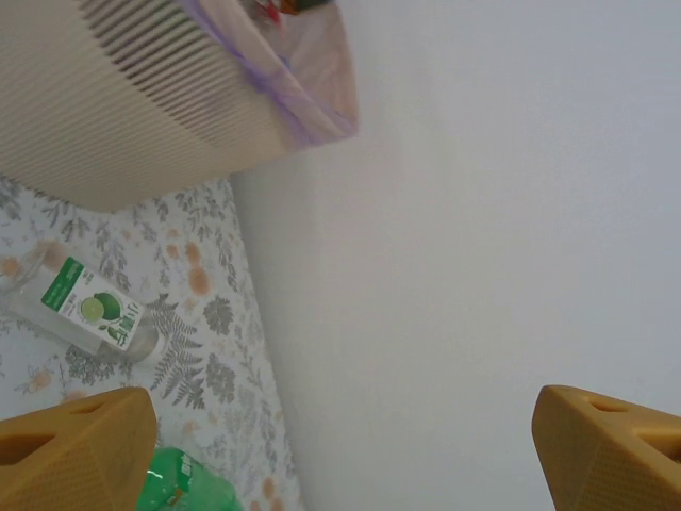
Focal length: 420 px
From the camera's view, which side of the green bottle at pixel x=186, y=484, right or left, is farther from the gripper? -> left
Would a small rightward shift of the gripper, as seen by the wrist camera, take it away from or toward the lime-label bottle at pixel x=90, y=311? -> away from
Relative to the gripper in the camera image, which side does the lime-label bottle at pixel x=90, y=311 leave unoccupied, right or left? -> right
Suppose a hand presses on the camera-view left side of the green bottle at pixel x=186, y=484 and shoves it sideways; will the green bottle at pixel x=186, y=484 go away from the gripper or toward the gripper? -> toward the gripper
